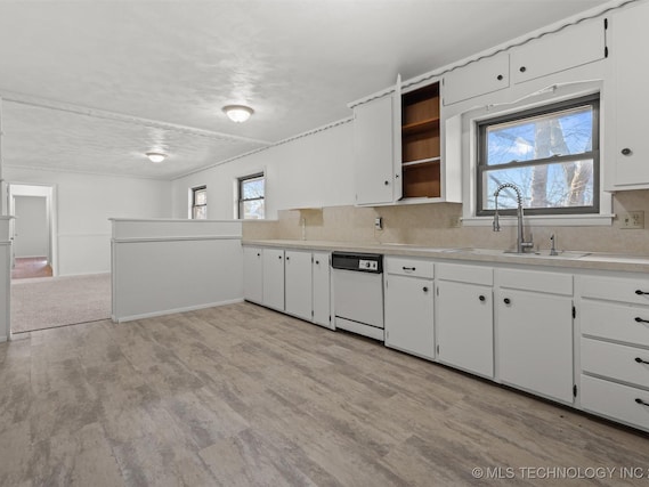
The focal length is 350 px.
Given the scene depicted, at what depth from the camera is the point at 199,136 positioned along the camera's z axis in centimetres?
538

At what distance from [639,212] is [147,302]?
4.60 meters

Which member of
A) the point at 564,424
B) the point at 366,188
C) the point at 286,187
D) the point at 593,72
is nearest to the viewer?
the point at 564,424

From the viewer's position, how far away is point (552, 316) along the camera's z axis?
2.10 metres

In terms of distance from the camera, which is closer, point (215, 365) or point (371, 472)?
point (371, 472)

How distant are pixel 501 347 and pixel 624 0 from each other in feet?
7.45

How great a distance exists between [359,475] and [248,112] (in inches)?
147

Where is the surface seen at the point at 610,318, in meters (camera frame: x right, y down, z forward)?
(1.53, 0.40, 1.90)

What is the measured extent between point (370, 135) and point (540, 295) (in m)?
2.18

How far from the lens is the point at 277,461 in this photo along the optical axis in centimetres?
161

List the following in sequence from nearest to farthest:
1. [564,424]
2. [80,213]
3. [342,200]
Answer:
[564,424]
[342,200]
[80,213]

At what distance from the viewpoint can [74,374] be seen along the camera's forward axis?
99.6 inches

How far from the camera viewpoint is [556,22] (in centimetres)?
246

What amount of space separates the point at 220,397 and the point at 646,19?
3.39 meters

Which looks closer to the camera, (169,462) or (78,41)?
(169,462)

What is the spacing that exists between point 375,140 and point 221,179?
15.3 feet

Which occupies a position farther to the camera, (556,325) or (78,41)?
(78,41)

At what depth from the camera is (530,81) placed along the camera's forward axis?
257 centimetres

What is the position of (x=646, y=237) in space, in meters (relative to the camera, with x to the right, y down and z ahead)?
(2.04, -0.04, 2.27)

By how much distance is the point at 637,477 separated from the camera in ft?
5.04

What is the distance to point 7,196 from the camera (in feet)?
24.3

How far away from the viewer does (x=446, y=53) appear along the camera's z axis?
2.91 metres

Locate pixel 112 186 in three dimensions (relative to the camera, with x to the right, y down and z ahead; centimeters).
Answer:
(-522, -140, 845)
